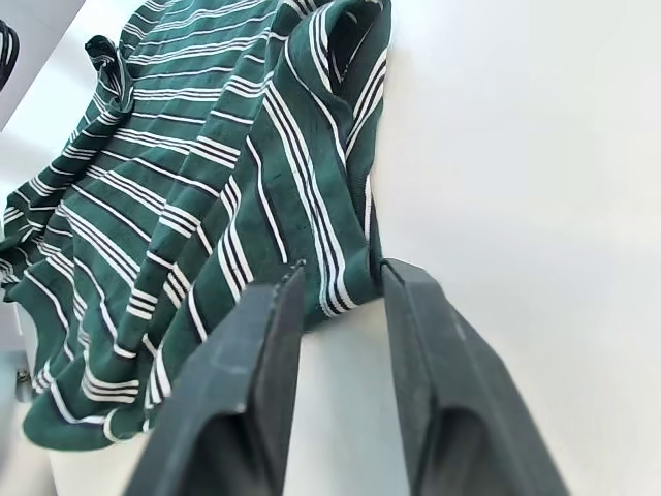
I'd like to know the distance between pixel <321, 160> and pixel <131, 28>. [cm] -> 34.1 centimetres
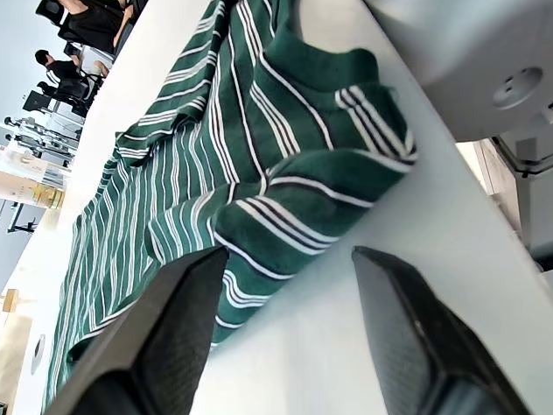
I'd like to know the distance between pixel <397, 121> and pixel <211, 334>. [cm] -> 9.5 centimetres
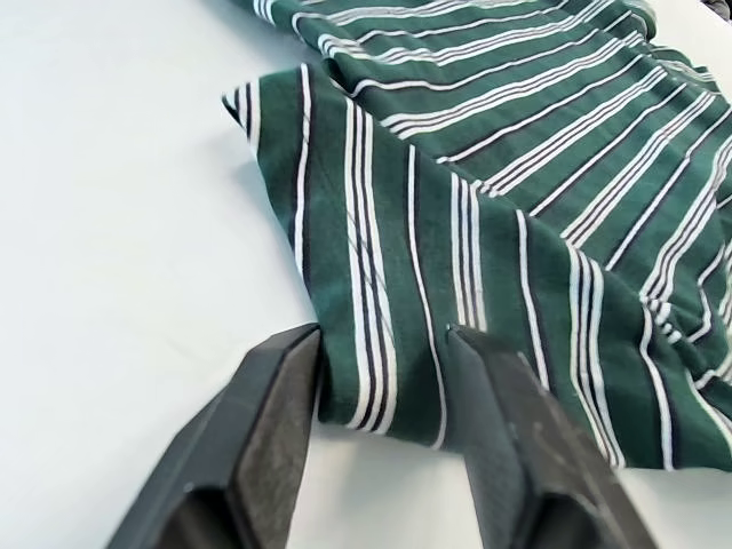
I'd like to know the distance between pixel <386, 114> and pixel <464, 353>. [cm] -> 10.4 centimetres
